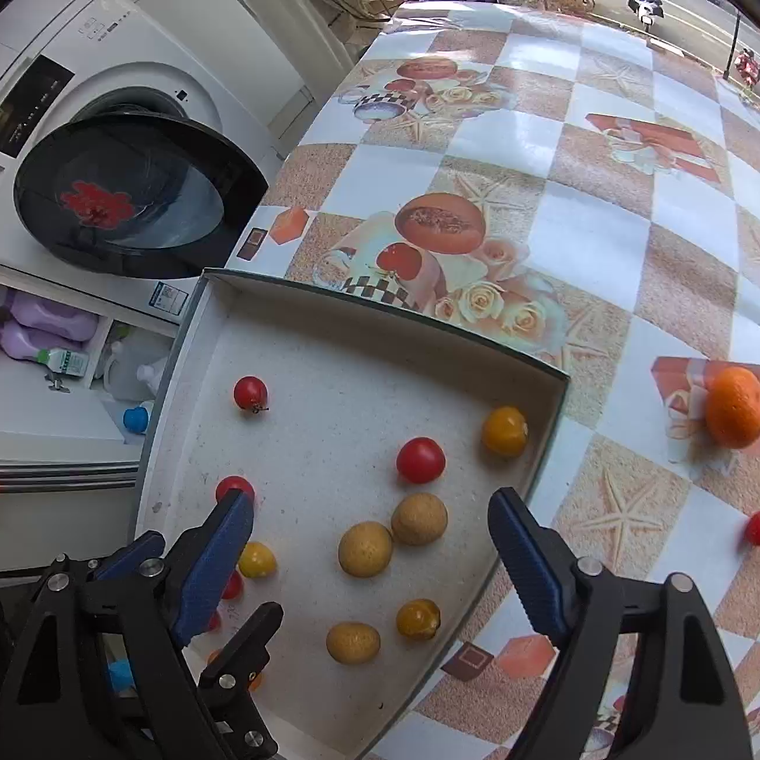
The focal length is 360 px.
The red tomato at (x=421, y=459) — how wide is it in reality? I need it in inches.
around 0.9 in
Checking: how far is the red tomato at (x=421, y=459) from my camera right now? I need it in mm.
around 158 mm
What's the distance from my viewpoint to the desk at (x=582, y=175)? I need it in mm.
around 154 mm
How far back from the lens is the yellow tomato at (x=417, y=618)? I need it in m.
around 0.147 m
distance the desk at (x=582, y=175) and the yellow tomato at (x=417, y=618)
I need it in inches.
around 10.2 in
